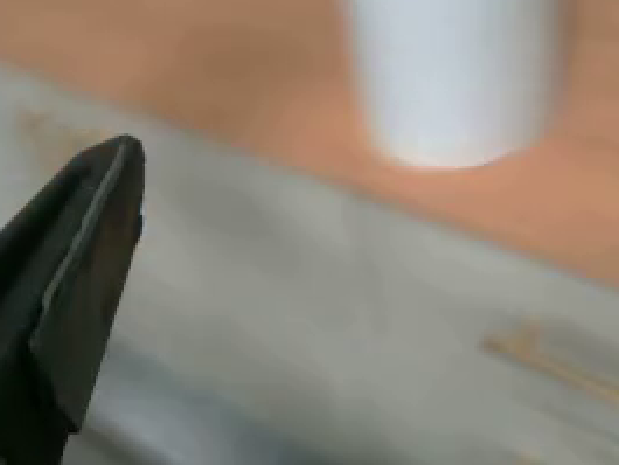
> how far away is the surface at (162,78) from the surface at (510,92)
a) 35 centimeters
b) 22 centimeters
a
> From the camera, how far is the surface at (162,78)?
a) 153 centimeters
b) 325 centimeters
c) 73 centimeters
c
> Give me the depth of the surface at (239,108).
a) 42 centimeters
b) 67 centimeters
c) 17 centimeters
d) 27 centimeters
b
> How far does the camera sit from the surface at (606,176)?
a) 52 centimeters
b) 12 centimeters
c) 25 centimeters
a
